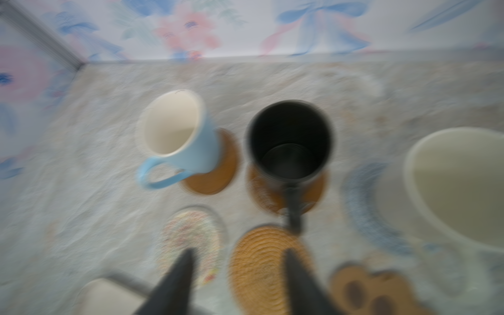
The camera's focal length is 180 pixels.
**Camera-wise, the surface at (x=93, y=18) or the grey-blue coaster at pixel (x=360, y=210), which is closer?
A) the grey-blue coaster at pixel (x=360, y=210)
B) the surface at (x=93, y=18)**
A

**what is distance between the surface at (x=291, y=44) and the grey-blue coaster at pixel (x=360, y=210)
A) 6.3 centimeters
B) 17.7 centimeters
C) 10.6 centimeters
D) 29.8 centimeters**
D

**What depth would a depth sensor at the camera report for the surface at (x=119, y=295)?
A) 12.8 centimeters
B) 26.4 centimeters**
B

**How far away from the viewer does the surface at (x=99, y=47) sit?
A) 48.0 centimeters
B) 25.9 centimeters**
A

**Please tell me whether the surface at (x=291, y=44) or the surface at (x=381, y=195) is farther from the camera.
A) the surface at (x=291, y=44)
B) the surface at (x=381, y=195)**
A

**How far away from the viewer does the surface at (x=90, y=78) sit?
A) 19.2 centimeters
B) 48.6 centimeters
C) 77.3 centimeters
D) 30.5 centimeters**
B

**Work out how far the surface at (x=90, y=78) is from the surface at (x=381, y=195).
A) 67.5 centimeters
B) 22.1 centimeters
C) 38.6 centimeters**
A

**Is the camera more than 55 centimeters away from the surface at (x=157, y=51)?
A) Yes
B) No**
B

